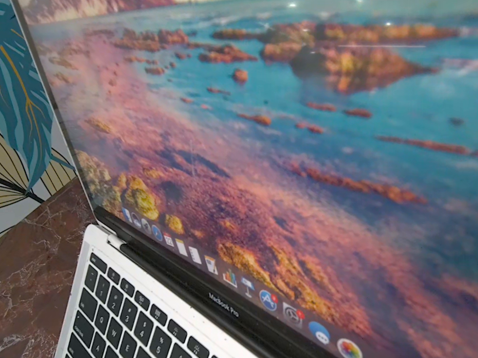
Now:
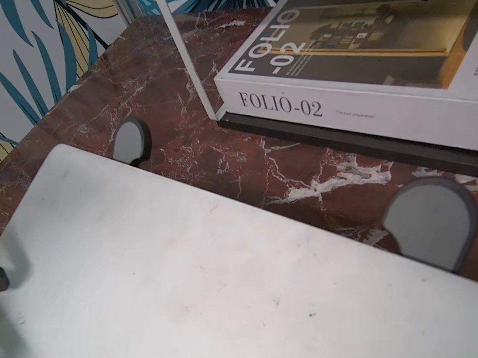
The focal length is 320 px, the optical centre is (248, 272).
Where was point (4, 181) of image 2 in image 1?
[62, 205]
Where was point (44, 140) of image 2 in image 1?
hidden
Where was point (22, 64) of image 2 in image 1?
hidden
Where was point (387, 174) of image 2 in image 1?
hidden
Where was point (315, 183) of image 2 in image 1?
hidden
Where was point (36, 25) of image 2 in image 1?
hidden
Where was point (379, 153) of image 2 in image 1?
hidden
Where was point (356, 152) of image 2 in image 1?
hidden
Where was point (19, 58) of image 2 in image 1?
hidden
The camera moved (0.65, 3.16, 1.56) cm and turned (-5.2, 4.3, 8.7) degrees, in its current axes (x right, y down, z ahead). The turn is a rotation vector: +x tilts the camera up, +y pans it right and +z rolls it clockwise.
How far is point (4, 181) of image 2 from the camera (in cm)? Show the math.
Same point in image 1: (62, 205)
Lens distortion: small, but non-square pixels can throw off triangulation
Depth ≈ 52.1 cm
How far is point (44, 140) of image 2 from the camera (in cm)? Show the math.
Same point in image 1: hidden, so can't triangulate
Depth ≈ 54.4 cm
